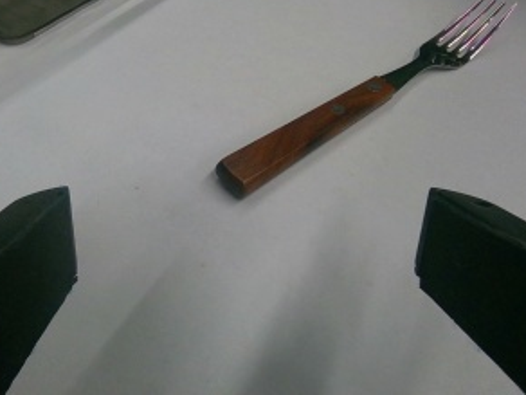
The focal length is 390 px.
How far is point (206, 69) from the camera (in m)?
0.20
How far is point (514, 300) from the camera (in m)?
0.07
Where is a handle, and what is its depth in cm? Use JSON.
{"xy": [262, 159], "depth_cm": 15.4}
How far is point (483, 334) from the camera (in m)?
0.07
